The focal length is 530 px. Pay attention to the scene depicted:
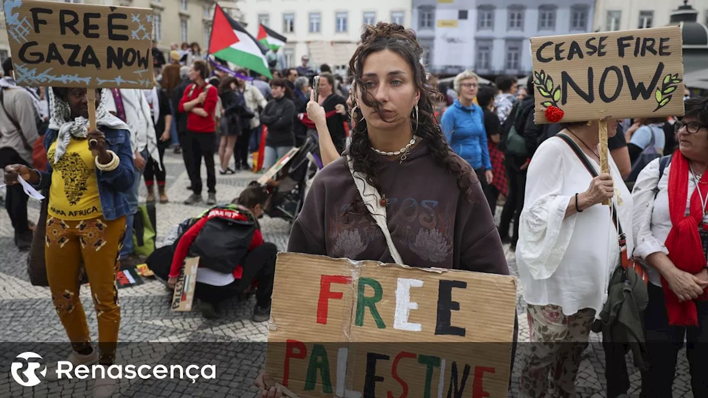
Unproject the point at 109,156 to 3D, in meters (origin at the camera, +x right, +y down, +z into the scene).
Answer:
(-1.34, -0.23, 2.91)

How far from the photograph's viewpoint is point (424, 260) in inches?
67.7

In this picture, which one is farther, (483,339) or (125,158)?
(125,158)

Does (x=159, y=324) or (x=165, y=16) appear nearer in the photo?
(x=159, y=324)

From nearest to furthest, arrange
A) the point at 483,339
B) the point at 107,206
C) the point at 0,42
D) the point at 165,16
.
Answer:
the point at 483,339 → the point at 107,206 → the point at 0,42 → the point at 165,16

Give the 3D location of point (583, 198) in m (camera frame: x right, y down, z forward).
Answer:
(1.02, 0.00, 2.35)

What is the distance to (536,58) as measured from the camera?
92.4 inches

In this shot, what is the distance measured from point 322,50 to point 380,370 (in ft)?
76.1

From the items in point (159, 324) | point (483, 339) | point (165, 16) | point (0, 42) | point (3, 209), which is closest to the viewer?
point (483, 339)

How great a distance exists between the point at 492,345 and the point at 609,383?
1437mm

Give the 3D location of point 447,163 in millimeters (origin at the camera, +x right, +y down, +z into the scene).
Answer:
(309, -118, 1743)

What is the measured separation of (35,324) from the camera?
3.88 meters

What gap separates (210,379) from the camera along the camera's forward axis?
3.27m

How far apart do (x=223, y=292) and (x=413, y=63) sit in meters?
2.89

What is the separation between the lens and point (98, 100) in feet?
10.2

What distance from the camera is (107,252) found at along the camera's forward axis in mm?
3062

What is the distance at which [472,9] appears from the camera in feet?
144

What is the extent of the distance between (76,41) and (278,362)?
217cm

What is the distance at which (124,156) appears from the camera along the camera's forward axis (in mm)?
3102

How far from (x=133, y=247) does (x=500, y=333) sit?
14.9ft

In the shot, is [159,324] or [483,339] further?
[159,324]

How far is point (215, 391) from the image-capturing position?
3139 millimetres

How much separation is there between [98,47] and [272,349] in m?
2.07
